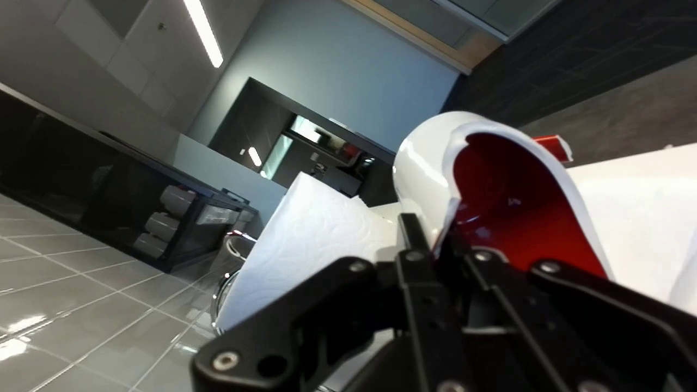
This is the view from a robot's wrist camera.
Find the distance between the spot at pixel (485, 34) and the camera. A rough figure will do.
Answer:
about 390 centimeters
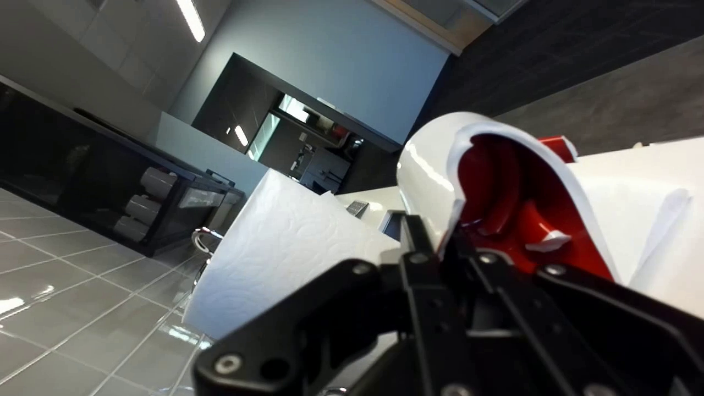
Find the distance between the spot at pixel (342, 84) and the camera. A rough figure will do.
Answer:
about 434 centimeters
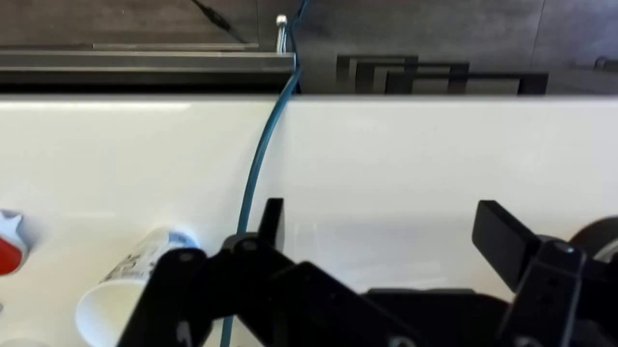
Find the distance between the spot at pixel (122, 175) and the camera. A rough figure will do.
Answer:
about 37 centimeters
